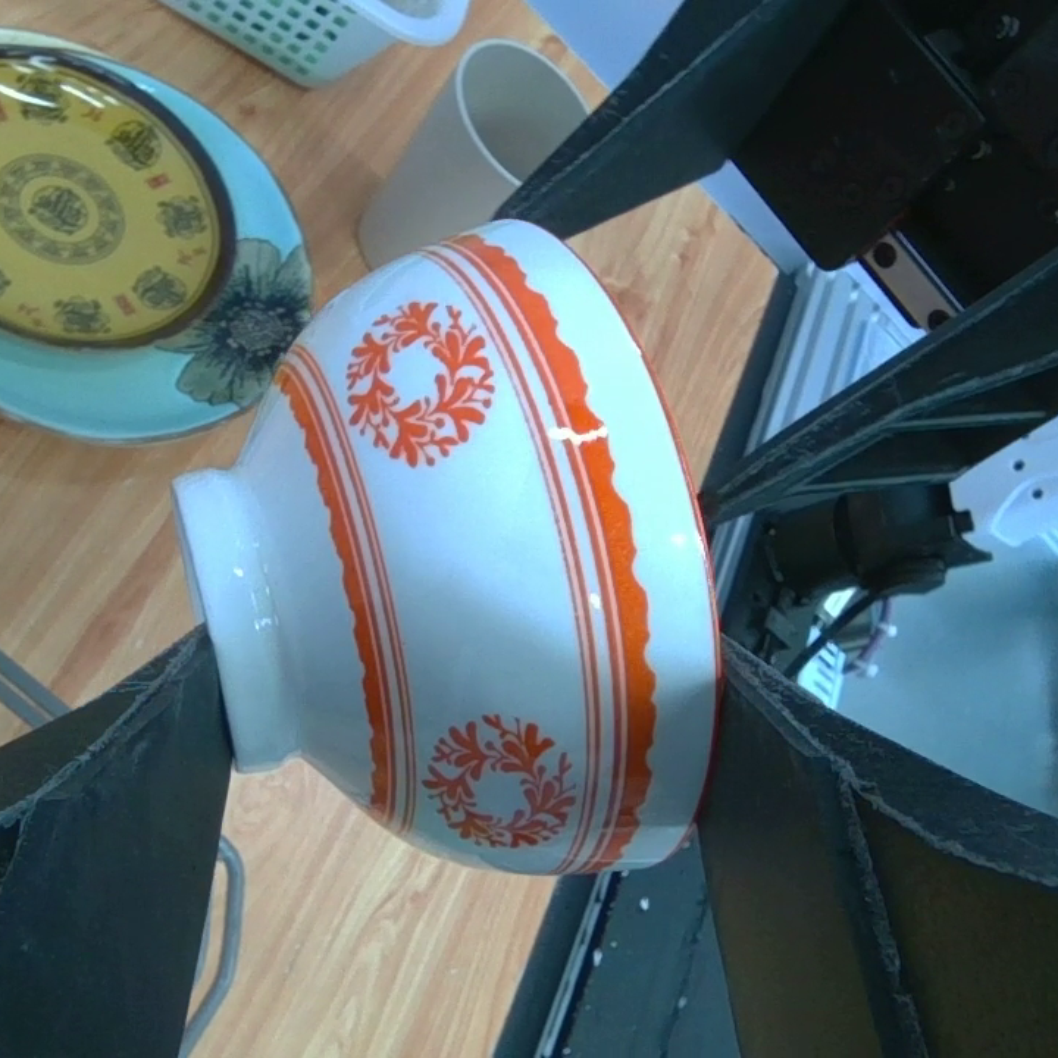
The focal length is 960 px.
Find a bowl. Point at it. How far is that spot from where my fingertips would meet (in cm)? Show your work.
Where the fingertips would meet: at (465, 660), depth ≈ 14.9 cm
Bowl: at (466, 553), depth ≈ 11.9 cm
Forward = object depth - fingertip depth = 11.9 - 14.9 = -3.0 cm
Right of the fingertips ≈ 0.0 cm
Down from the fingertips ≈ -1.7 cm
Straight-line distance = √(forward² + right² + down²) = √((-3.0)² + 0.0² + (-1.7)²) = 3.4 cm
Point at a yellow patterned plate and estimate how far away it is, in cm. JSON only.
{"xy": [46, 199], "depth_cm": 42.2}
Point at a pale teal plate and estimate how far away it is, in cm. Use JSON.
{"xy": [247, 351], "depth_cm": 45.3}
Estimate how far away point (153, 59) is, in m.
0.50
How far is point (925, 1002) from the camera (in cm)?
7.2
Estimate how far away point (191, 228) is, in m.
0.45
